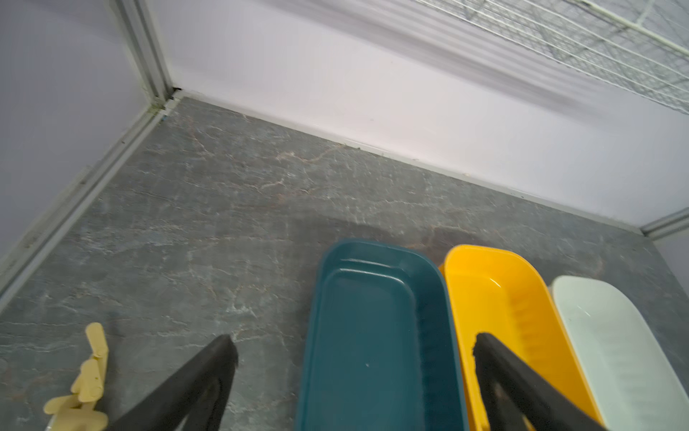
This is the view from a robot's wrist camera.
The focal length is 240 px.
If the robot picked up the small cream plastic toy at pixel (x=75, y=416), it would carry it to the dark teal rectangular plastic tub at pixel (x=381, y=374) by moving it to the right in the frame.
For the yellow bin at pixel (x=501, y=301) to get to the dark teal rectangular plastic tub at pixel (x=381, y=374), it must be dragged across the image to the left.
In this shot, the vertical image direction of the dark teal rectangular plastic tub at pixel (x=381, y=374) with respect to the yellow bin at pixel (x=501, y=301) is down.
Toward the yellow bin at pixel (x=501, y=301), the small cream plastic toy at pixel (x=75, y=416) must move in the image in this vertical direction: up.
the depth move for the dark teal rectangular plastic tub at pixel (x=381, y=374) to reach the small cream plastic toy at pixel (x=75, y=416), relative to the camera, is closer
